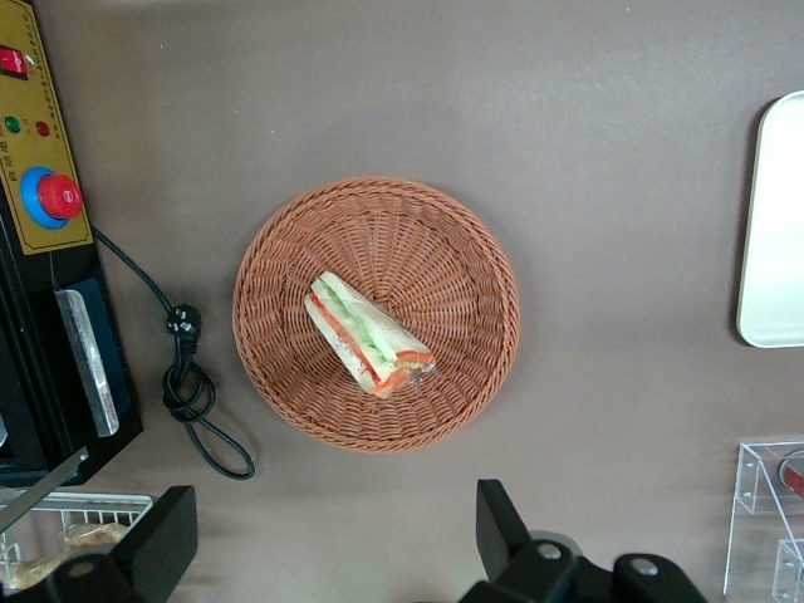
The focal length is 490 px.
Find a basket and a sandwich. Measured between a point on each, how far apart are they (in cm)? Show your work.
Basket: at (397, 239), depth ~ 51.9 cm
Sandwich: at (383, 357), depth ~ 43.9 cm
Difference across the image ~ 11.8 cm
Depth difference = 51.9 - 43.9 = 8.0 cm
Straight-line distance = sqrt(difference across the image**2 + depth difference**2) = sqrt(11.8**2 + 8.0**2) = 14.3 cm
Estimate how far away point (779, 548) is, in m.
0.607
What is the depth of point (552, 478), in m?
0.595
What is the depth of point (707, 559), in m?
0.615
